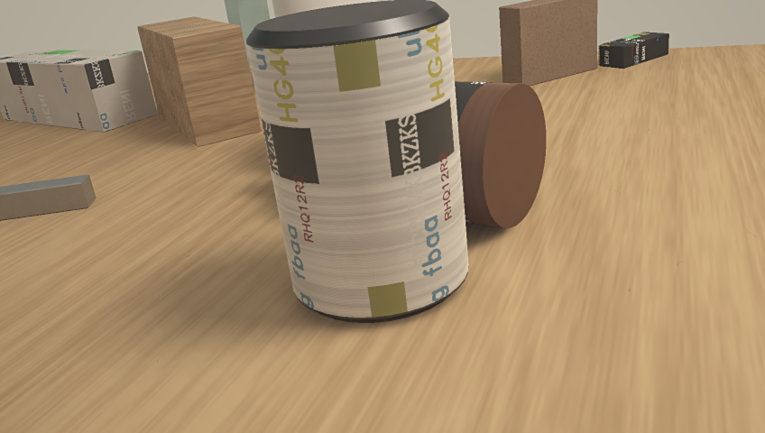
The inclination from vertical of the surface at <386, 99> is 0 degrees.
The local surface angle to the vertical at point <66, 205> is 1 degree.
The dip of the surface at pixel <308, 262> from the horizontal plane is 90 degrees.
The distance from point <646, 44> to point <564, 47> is 8.0 centimetres.
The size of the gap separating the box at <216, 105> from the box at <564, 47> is 21.0 centimetres.
